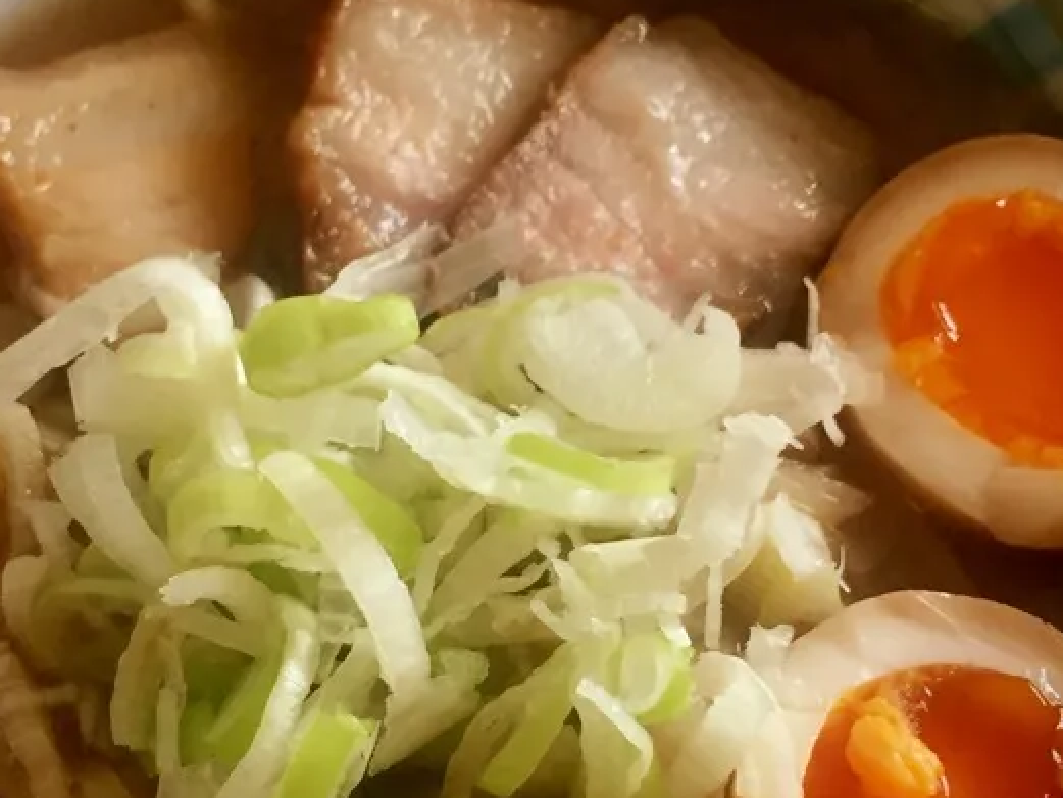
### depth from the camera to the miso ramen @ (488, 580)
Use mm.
I'd estimate 308mm.

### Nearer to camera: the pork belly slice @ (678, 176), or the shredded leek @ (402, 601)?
The shredded leek, I think.

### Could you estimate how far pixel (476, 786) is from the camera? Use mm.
Somewhere near 308mm.

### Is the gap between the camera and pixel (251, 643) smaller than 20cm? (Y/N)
N.

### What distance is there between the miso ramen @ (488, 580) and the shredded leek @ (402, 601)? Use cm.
Roughly 1.0cm in a straight line.

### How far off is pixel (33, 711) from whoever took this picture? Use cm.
I'd say 32.1cm.

